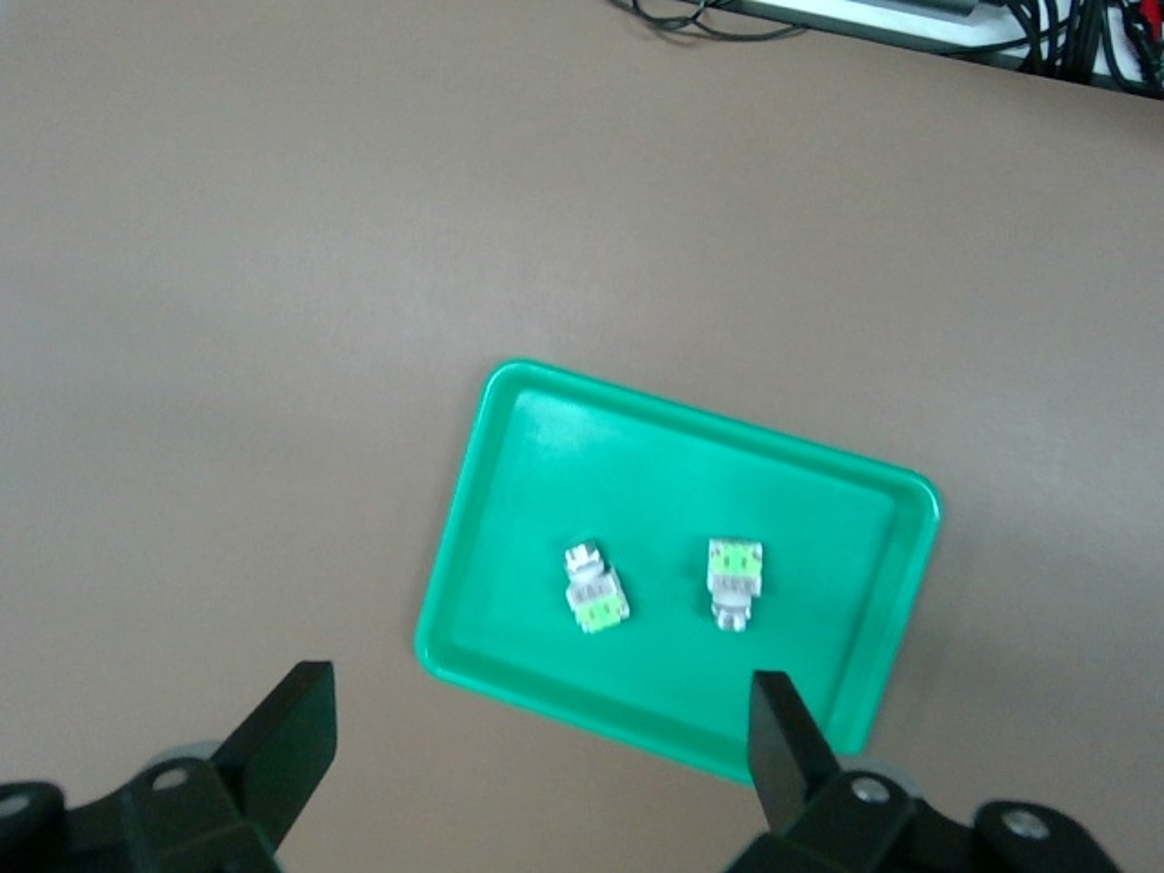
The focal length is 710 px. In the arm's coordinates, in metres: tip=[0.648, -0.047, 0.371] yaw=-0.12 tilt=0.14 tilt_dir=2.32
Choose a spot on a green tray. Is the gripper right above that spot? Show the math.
Green tray: at (575, 459)
Going straight down, the gripper lands at: (628, 526)
Gap right in the picture ≈ -0.038 m
Gap up in the picture ≈ 0.051 m
Picture right, in the arm's axes = (cos(yaw), sin(yaw)) = (cos(-0.12), sin(-0.12)) = (0.993, -0.120)
Picture up, in the arm's axes = (-sin(yaw), cos(yaw)) = (0.120, 0.993)
Move = gap right × picture right + gap up × picture up = -0.038 × (0.993, -0.120) + 0.051 × (0.120, 0.993) = (-0.032, 0.055) m
New position = tip + move = (0.648, -0.047) + (-0.032, 0.055) = (0.616, 0.008) m
Distance to move = √((-0.032)² + 0.055²) = 0.064 m
Lined up (within 0.02 m)? 0.064 ≥ 0.02, so no
